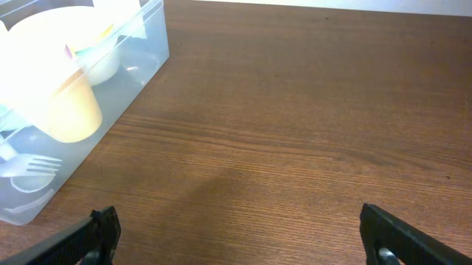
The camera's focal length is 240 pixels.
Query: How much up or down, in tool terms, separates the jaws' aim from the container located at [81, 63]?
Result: up by 3.7 centimetres
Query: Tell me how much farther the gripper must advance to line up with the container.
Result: 15.2 centimetres
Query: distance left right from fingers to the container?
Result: left by 14.1 centimetres
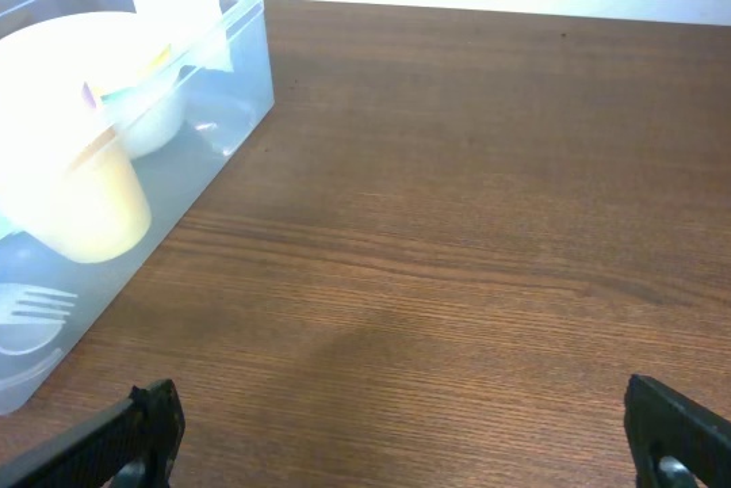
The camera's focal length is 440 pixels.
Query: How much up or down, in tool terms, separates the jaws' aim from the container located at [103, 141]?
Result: up by 2.6 centimetres
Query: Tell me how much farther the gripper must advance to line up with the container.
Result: 14.7 centimetres
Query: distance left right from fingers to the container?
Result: left by 14.6 centimetres
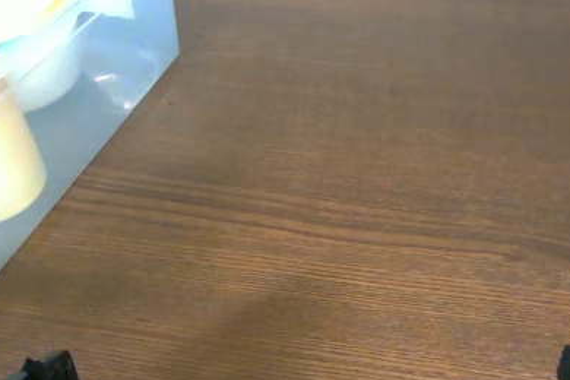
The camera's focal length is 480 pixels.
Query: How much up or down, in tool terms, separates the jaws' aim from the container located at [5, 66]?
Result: up by 3.8 centimetres
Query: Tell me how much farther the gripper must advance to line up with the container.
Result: 15.1 centimetres
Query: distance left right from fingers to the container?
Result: left by 14.1 centimetres
